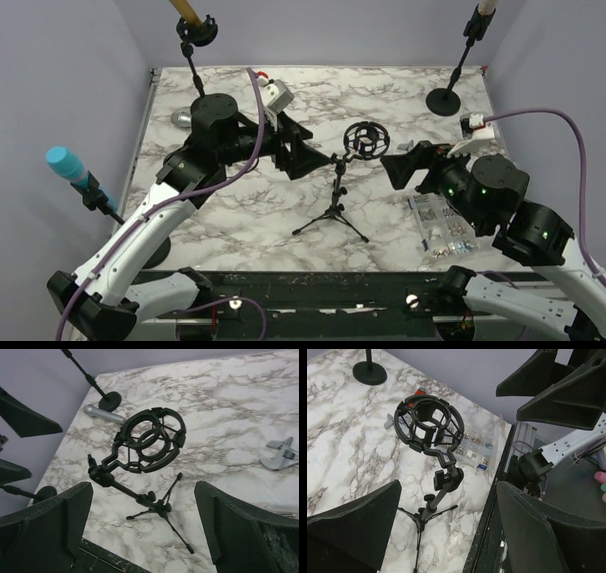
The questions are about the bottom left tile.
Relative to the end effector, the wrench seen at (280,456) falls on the right.
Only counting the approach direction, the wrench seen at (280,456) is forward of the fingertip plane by 7.7 in.
